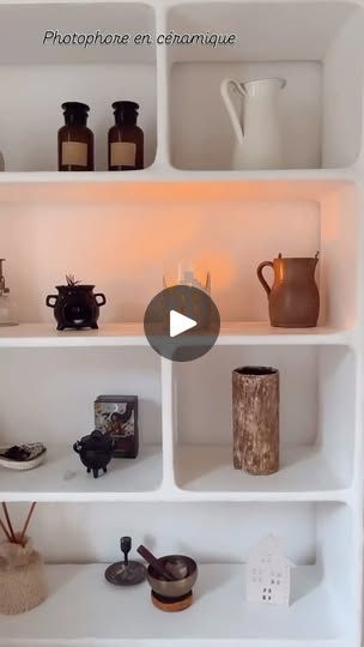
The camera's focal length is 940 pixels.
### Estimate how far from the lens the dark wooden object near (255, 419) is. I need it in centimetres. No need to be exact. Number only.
217

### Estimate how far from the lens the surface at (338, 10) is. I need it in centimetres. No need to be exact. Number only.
201

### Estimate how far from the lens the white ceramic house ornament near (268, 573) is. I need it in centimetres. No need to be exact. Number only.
225

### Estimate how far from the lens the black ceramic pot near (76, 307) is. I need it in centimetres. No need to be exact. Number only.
217

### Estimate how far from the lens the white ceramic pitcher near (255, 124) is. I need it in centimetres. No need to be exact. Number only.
210

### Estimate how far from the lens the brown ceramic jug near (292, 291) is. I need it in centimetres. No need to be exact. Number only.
214

